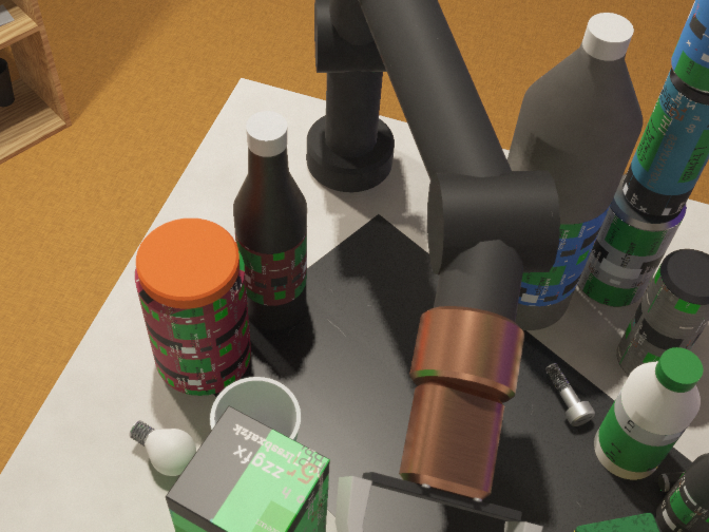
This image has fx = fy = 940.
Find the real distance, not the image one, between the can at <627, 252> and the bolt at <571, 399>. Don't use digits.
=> thirteen centimetres
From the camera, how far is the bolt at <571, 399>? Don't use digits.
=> eighty centimetres
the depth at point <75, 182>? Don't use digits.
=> two hundred sixteen centimetres
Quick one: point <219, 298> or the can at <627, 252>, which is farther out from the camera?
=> the can at <627, 252>
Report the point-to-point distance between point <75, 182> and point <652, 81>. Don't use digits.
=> one hundred forty-six centimetres
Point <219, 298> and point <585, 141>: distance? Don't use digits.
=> twenty-nine centimetres
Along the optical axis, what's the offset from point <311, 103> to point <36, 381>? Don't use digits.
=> eighty-three centimetres
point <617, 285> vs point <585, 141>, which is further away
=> point <617, 285>
